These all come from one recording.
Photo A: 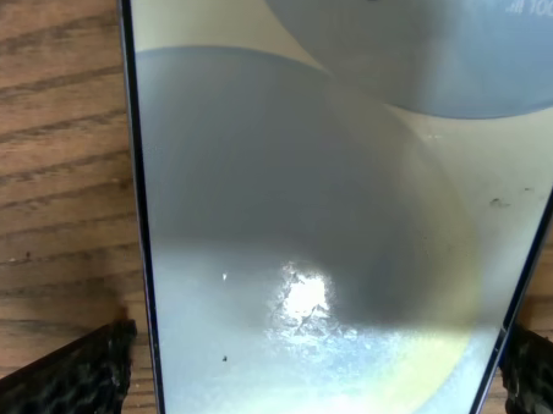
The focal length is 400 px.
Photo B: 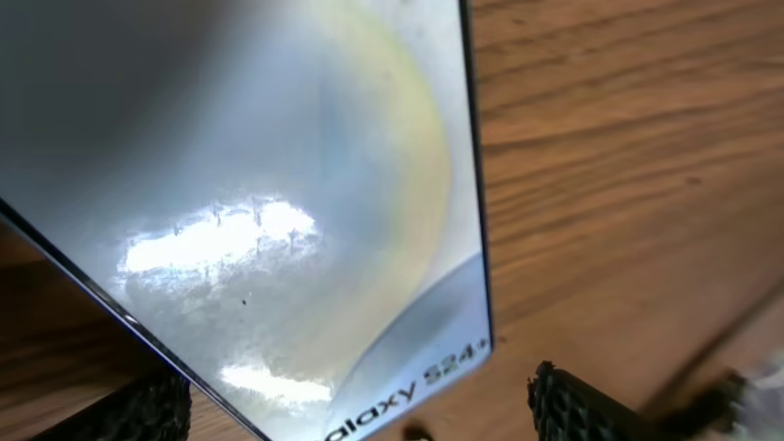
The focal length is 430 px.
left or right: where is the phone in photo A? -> Right.
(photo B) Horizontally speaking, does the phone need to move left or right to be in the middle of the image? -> Right.
